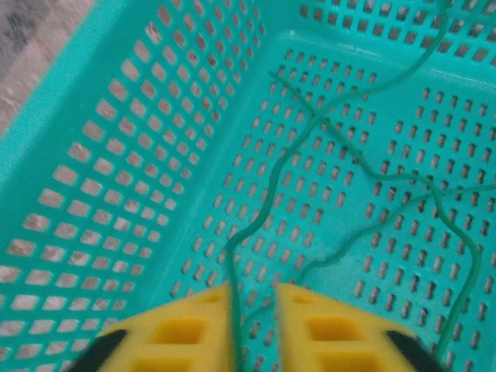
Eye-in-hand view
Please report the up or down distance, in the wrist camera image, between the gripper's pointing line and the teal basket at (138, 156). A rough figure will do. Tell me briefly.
17mm up in the wrist view.
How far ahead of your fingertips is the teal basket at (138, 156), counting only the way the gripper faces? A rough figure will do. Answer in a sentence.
I'd say 81mm.
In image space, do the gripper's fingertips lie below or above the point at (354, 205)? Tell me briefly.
The gripper's fingertips appear below the point at (354, 205) in the shot.
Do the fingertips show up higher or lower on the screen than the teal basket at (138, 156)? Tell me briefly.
The fingertips are lower in the picture.
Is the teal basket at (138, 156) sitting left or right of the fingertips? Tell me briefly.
The teal basket at (138, 156)? left.
